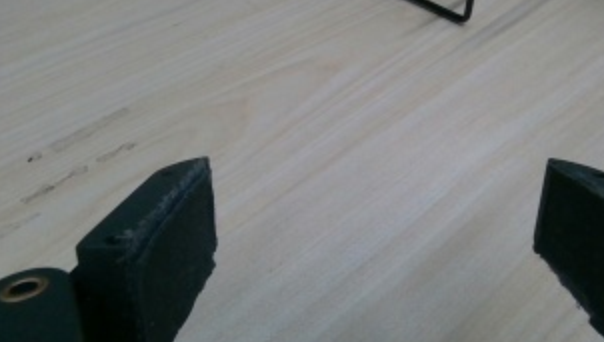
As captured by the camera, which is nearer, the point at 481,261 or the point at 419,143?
the point at 481,261

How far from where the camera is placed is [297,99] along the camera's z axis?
0.226 meters

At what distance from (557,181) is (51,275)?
0.302 ft

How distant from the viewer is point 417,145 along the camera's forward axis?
0.649 ft

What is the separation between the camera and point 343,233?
0.174 m

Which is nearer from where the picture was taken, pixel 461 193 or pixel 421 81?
pixel 461 193

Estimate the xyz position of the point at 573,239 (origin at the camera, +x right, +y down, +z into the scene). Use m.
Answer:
(0.054, 0.014, 0.082)

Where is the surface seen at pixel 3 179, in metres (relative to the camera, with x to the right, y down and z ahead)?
(-0.139, 0.003, 0.214)

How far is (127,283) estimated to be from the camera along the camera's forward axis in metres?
0.068

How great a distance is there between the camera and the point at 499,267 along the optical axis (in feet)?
0.516

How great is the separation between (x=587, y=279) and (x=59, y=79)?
27.4 cm

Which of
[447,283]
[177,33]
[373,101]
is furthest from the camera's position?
[177,33]

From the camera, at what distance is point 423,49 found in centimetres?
24.1

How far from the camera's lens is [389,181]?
187mm

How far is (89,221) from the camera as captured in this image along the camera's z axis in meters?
0.193

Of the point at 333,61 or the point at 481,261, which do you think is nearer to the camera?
the point at 481,261

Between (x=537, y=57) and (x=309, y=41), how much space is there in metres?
0.129

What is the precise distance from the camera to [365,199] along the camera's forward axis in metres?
0.183

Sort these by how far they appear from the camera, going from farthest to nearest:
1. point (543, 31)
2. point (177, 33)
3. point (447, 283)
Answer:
point (177, 33) → point (543, 31) → point (447, 283)

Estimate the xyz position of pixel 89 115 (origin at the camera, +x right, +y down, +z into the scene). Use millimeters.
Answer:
(-111, -30, 236)

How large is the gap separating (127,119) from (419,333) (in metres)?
0.175

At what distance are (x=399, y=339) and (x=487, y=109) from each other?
122 mm

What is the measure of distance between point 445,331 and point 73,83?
233 mm
